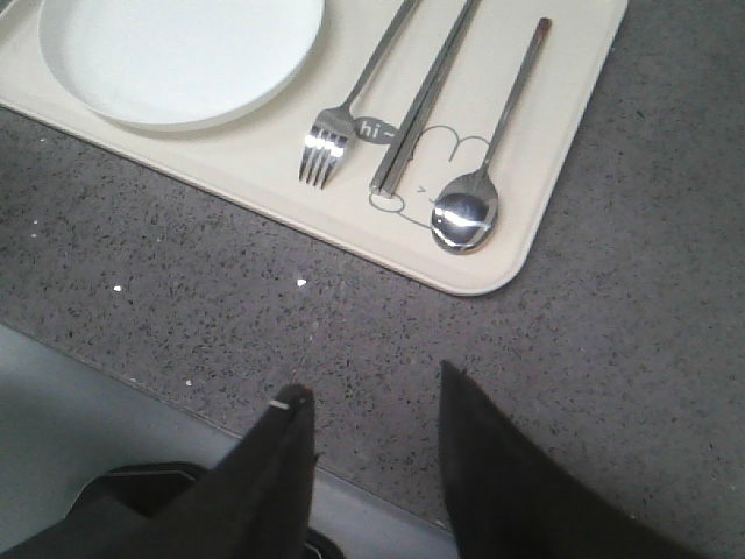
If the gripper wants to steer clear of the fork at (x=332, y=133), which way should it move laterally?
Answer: right
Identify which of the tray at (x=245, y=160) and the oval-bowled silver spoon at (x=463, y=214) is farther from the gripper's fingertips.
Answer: the tray
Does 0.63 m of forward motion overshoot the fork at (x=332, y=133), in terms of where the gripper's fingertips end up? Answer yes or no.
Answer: yes
